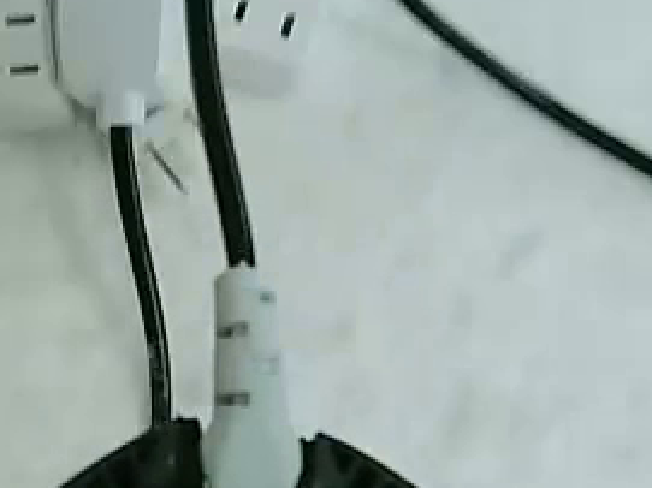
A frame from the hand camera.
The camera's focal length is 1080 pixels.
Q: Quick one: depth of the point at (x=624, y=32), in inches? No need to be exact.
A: 12in.
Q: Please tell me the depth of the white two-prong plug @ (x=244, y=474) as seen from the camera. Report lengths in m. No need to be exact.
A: 0.13m.
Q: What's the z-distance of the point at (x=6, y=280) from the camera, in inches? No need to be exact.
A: 10in.
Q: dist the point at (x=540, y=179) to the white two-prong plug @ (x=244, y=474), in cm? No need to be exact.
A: 18cm.
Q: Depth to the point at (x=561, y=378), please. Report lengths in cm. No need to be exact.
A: 28cm.
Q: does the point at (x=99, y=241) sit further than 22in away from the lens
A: No.
